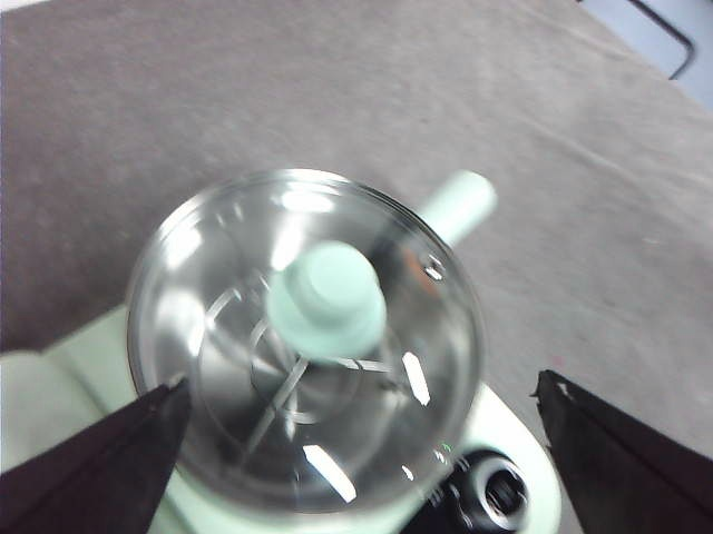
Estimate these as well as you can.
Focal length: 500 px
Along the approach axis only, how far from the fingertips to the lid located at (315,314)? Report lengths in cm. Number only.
6.9
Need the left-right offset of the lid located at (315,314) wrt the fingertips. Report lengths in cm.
2.0 to the left
